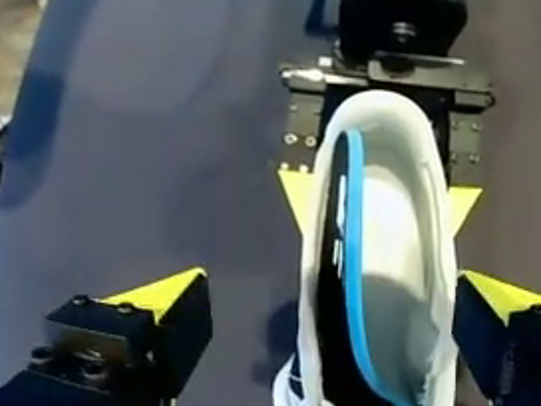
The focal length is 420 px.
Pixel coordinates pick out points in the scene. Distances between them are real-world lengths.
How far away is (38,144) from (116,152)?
96 mm

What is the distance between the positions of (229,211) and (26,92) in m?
0.260

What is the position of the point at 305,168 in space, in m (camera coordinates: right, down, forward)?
(0.020, -0.020, 0.239)

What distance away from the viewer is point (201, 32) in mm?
334

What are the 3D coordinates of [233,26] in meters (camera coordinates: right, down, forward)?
(-0.034, -0.146, 0.328)

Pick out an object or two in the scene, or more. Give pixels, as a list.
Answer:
- shoe (376, 293)

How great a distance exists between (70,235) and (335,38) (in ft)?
0.894

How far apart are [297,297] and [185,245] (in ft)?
0.290

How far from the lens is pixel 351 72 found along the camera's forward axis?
0.785ft

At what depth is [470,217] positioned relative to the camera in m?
0.261

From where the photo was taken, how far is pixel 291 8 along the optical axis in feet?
1.048

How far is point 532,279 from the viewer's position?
0.244m

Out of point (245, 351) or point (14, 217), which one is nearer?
point (245, 351)

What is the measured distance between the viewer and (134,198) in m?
0.319

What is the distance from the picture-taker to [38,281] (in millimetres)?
327

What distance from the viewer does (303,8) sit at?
12.48 inches

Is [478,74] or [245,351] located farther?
[245,351]
